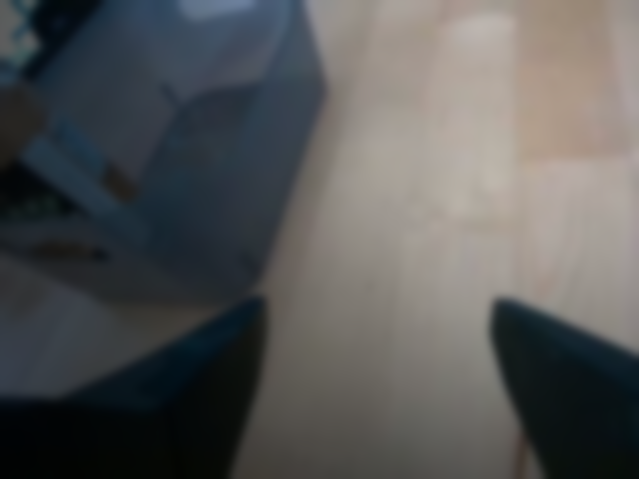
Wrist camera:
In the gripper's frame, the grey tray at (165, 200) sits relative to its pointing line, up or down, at 0.017 metres up.
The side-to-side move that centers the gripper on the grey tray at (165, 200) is 0.069 metres to the left.
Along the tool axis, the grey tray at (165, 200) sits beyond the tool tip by 0.055 metres.
